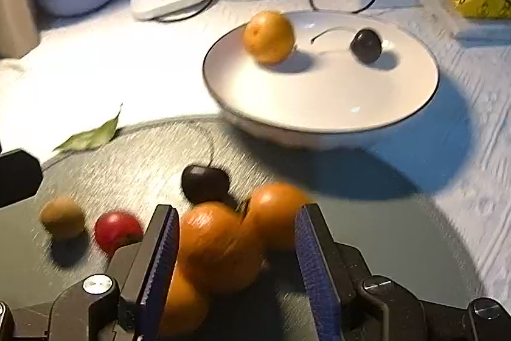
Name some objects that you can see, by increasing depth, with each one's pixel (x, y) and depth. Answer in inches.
1. orange fruit: [186, 308]; 5.6 in
2. orange fruit: [218, 254]; 5.8 in
3. orange fruit: [272, 209]; 6.8 in
4. red cherry tomato: [114, 229]; 7.1 in
5. small yellow fruit: [62, 217]; 7.5 in
6. dark cherry: [199, 184]; 8.0 in
7. green leaf: [93, 139]; 10.7 in
8. white plate: [320, 97]; 10.8 in
9. dark cherry: [366, 45]; 11.5 in
10. orange fruit: [269, 37]; 11.6 in

